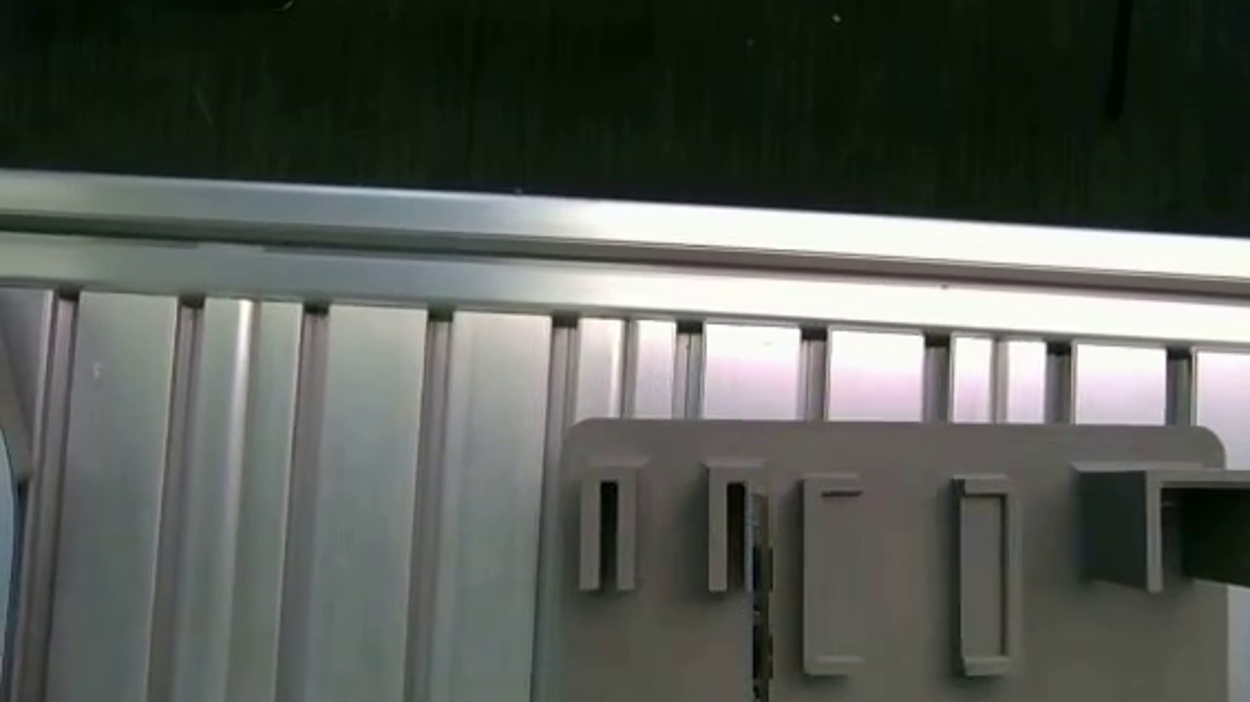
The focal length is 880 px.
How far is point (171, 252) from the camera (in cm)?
27.4
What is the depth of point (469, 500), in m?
0.272
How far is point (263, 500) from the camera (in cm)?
27.1
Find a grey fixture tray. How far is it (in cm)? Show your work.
Location: (999, 630)
Edge pixels: (561, 678), (1223, 685)
Apparent span = √((1223 − 561)² + (685 − 678)²) = 662 px
Physical span ≈ 20.4 cm
Depth = focal length × physical span / apparent span = 880 × 20.4 / 662 = 27.1 cm
